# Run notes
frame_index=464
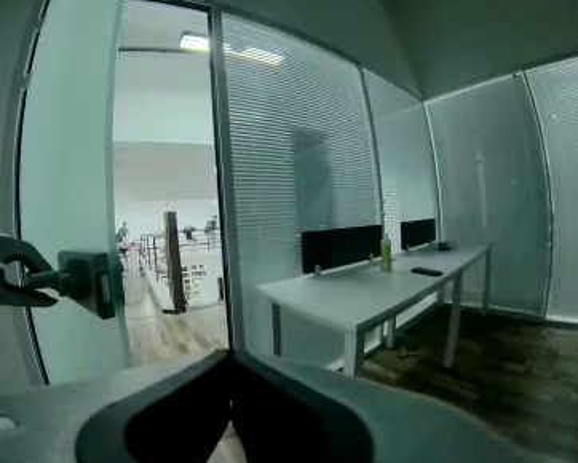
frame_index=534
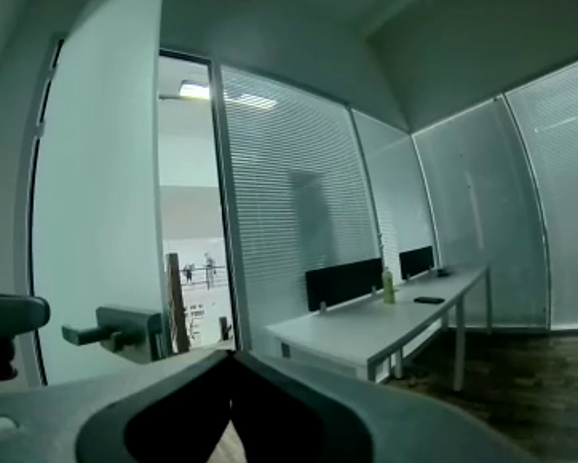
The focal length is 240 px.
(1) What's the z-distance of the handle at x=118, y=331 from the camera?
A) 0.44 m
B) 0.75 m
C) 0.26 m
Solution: C
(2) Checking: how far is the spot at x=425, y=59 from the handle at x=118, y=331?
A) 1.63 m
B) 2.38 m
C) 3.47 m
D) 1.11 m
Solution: C
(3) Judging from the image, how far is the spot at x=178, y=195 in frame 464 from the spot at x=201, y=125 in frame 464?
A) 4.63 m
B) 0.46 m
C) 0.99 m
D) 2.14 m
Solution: C
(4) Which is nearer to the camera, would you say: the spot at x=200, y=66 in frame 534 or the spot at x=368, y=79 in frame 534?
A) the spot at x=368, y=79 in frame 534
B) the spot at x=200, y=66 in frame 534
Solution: B
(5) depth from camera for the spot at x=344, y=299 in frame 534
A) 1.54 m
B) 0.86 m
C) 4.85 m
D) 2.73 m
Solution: A
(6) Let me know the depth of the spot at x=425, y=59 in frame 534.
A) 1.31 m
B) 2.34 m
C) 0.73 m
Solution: B
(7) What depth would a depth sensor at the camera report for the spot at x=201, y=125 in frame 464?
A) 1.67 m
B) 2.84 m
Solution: B
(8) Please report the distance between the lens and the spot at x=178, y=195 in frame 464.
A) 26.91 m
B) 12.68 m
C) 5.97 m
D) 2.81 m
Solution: D
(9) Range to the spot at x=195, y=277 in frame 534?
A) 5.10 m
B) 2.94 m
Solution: B
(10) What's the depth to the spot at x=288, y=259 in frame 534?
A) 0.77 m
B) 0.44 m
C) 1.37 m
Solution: C
